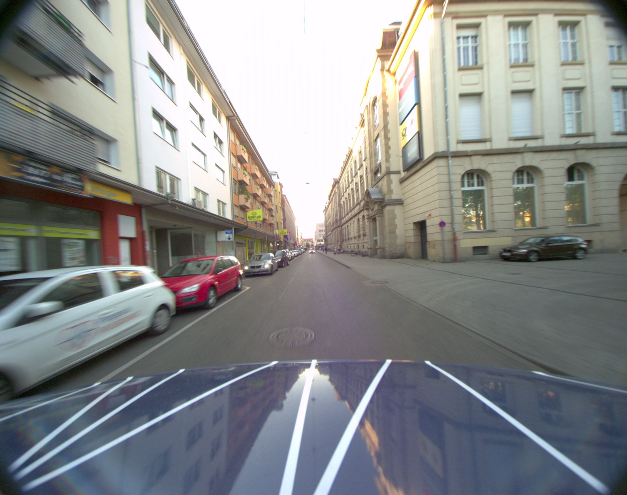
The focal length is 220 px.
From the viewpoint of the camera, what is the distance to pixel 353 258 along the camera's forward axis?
2711 centimetres

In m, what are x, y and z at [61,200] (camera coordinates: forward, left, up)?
(6.85, 7.89, 1.53)

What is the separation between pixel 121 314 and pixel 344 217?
153 feet

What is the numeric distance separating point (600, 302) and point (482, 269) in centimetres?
659

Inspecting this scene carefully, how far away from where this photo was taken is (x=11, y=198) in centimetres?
568

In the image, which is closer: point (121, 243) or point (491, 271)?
point (121, 243)

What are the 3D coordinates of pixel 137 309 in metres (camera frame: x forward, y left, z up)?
(3.90, 3.14, -1.06)

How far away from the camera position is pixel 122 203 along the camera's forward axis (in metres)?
7.96

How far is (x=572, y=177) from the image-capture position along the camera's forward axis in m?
16.1

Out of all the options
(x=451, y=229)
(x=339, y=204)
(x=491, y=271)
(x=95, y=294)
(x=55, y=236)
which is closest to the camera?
(x=95, y=294)

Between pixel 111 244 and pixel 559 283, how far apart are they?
16266mm

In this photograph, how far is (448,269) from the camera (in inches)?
488

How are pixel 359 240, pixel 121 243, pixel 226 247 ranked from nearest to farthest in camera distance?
pixel 121 243
pixel 226 247
pixel 359 240

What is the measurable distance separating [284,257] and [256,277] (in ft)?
20.8

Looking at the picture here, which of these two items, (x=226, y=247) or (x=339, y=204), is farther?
(x=339, y=204)

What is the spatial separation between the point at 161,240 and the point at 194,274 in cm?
880

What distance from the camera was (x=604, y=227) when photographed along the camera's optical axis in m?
14.5

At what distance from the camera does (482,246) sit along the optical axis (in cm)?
1442

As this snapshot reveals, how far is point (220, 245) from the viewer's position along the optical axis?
18884 mm

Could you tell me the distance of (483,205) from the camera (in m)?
15.3

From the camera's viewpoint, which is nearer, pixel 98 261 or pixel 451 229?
pixel 98 261

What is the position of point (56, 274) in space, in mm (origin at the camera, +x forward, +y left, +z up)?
(8406, 9864, -954)

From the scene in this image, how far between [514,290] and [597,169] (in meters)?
16.0
